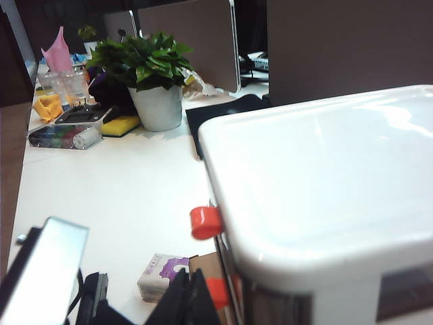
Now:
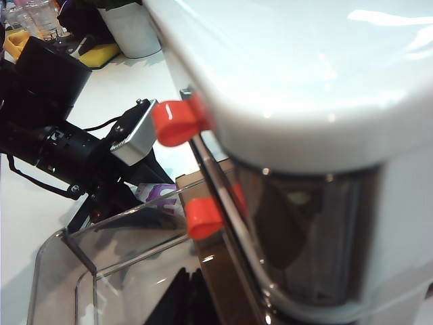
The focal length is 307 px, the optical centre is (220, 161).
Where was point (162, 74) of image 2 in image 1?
[177, 150]
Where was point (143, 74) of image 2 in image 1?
[160, 147]
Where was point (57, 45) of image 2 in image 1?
[84, 112]
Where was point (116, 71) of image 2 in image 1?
[134, 141]
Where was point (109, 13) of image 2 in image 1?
[139, 93]
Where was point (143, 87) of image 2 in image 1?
[158, 160]
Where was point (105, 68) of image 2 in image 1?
[125, 137]
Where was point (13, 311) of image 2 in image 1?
out of view
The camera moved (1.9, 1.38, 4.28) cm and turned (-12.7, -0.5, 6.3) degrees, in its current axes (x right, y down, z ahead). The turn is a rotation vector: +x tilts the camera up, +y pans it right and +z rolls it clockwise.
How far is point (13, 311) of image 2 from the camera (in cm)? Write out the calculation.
Same point in image 1: out of view, so can't triangulate
Depth by eye: about 31.1 cm
